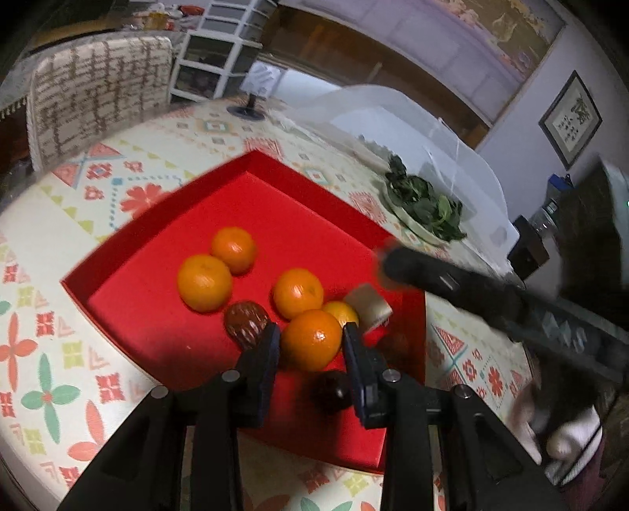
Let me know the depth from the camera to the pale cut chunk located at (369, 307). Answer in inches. 6.8 in
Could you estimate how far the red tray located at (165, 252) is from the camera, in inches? 6.1 in
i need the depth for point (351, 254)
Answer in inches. 10.1 in
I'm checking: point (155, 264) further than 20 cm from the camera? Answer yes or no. no
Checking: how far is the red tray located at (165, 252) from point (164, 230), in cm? 2.2 cm
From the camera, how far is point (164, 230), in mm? 164 mm
